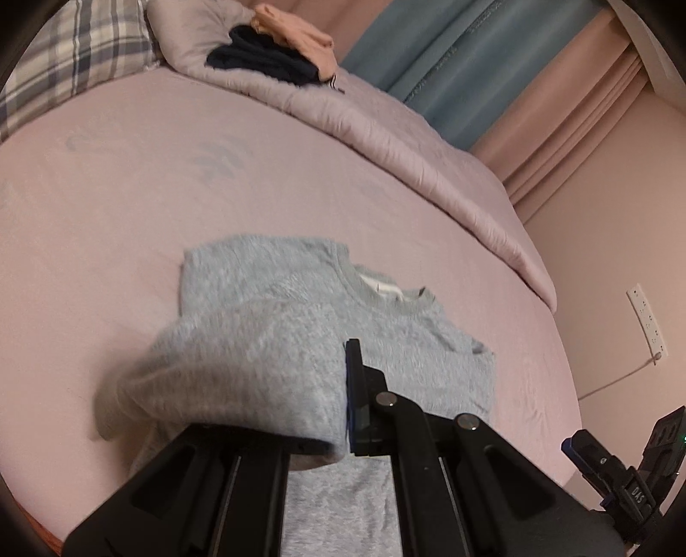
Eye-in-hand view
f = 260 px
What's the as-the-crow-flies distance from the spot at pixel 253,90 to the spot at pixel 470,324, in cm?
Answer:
65.1 cm
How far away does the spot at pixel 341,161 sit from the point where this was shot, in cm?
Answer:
48.7 cm
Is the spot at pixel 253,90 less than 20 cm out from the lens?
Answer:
nope
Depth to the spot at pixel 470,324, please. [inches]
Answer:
16.0 in
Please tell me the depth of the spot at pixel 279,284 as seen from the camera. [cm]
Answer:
24.3 cm
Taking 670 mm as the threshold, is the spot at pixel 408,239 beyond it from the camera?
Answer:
nope
